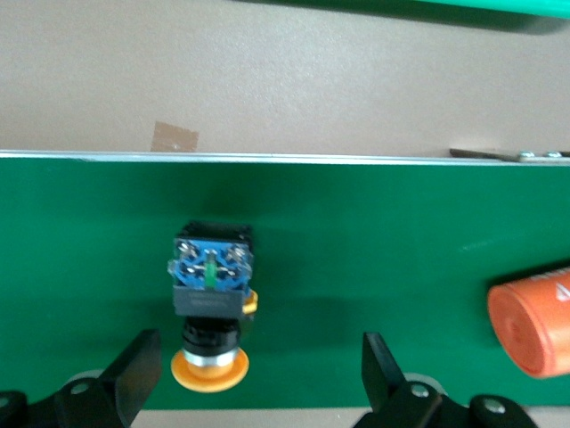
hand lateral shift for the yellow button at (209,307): left: 2 cm
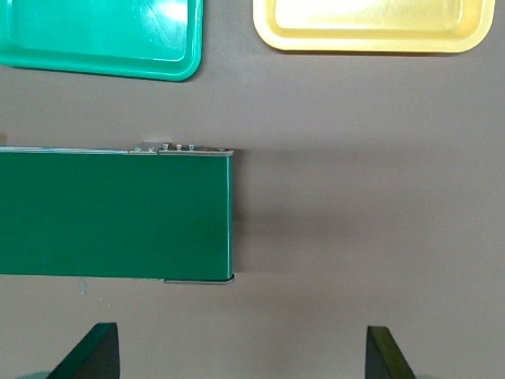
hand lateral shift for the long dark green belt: left: 21 cm
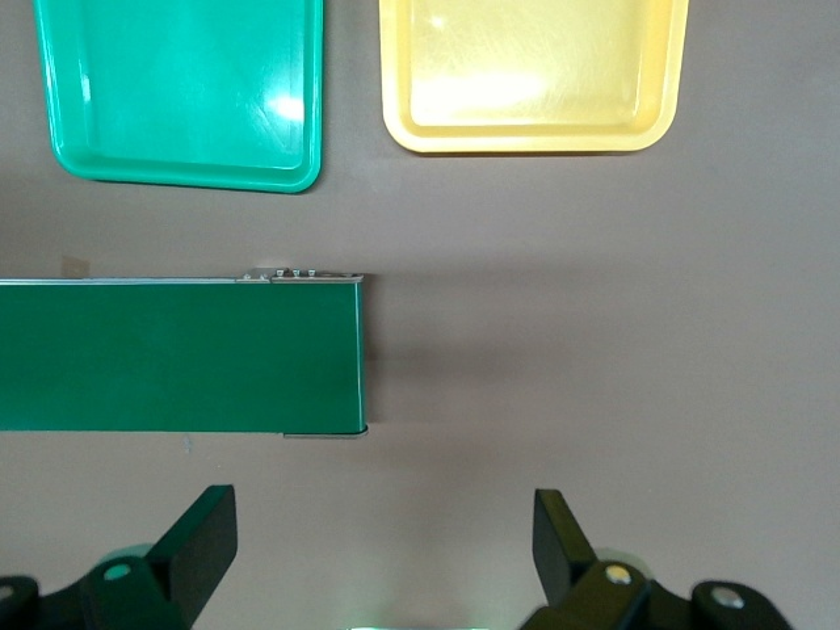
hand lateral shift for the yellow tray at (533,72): right: 12 cm
